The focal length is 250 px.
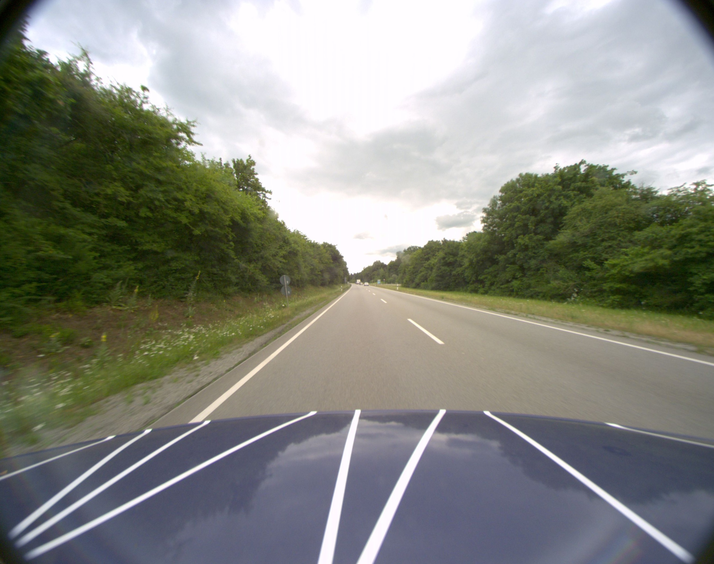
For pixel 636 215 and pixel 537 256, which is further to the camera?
pixel 537 256

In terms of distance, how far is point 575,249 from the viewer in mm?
20066

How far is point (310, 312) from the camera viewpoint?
1490 cm

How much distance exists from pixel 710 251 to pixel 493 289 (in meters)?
20.4

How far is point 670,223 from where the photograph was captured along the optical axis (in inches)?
676

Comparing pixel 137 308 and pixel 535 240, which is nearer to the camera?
pixel 137 308

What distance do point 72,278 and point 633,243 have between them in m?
29.0

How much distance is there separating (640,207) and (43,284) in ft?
98.3

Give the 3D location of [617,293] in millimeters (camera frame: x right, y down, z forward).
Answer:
(16921, 563, 16403)

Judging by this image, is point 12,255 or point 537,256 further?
point 537,256

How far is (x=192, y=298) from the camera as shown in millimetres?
11918

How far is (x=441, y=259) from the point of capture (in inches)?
1746

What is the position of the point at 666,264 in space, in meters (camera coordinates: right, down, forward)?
(14.57, -0.97, 11.86)

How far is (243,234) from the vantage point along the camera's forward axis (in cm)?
1473

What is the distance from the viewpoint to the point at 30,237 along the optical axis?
19.6 feet

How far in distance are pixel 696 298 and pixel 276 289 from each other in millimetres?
26372

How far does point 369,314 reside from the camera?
1248 centimetres

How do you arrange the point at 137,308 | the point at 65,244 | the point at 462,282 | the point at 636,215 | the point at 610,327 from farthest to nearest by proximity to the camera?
the point at 462,282
the point at 636,215
the point at 137,308
the point at 610,327
the point at 65,244

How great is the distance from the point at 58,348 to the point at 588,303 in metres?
26.0

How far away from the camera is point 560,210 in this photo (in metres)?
23.2

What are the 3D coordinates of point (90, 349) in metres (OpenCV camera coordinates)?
(-6.62, 1.58, 6.19)

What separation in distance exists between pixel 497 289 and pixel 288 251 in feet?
80.4

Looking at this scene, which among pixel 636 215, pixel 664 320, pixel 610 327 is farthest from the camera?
pixel 636 215
